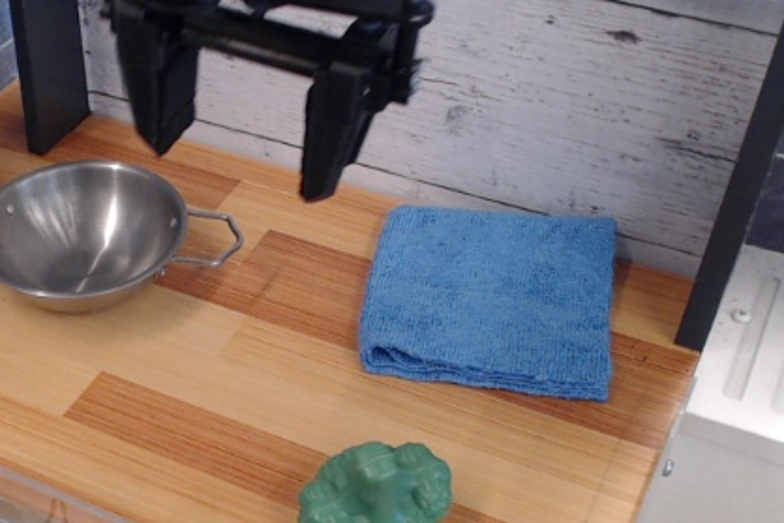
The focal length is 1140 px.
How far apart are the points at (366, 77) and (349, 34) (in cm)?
1.3
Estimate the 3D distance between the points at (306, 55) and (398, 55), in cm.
2.7
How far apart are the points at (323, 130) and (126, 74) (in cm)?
6.6
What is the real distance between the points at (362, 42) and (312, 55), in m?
0.02
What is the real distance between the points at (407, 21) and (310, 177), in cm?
5.9
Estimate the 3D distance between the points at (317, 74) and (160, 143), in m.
0.07
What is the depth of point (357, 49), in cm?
31.8
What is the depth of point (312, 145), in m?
0.34
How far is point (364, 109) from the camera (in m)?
0.33
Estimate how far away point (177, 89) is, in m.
0.36
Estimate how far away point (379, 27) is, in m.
0.32
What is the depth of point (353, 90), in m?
0.32
